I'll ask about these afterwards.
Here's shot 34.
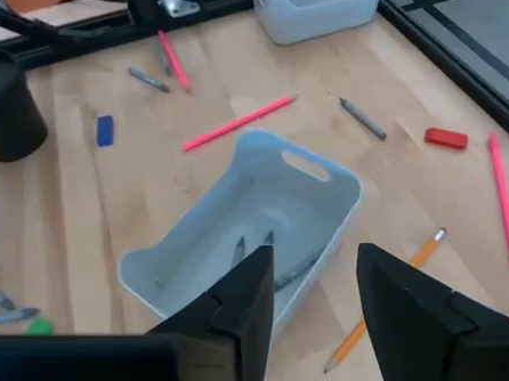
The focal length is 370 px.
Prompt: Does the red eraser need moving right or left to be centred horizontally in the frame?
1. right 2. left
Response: 2. left

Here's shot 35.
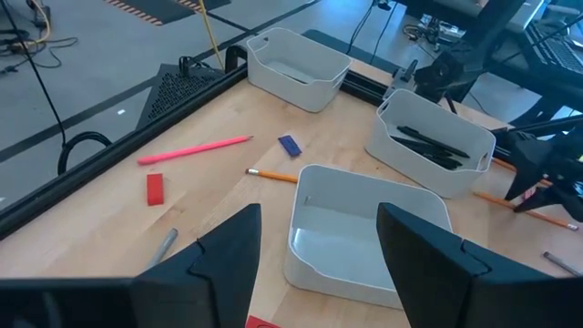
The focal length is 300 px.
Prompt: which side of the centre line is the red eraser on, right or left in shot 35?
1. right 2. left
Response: 2. left

